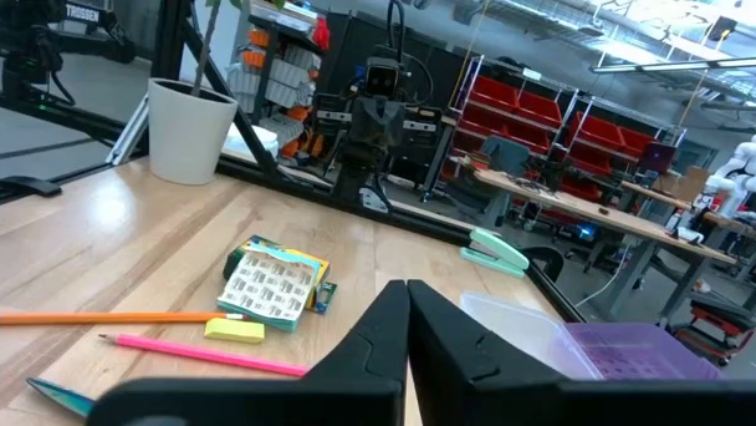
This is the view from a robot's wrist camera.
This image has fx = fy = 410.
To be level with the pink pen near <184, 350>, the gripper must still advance 160 millimeters.
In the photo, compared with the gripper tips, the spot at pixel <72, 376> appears lower.
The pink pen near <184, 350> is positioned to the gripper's left.
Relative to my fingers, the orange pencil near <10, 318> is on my left.
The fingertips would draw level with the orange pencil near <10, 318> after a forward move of 149 millimeters.
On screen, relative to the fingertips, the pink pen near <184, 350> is lower.
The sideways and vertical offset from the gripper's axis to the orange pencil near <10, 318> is 265 millimeters left and 106 millimeters down.
